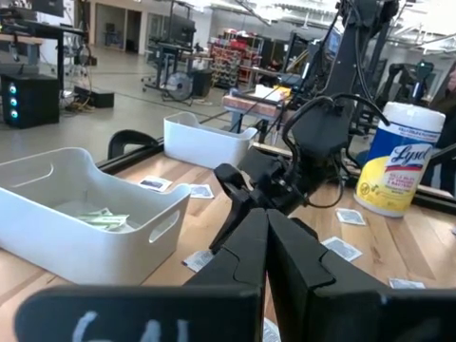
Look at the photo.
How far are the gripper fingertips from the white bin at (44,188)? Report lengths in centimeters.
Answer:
38.3
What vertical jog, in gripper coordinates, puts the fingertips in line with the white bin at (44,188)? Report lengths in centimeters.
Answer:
down 9.3
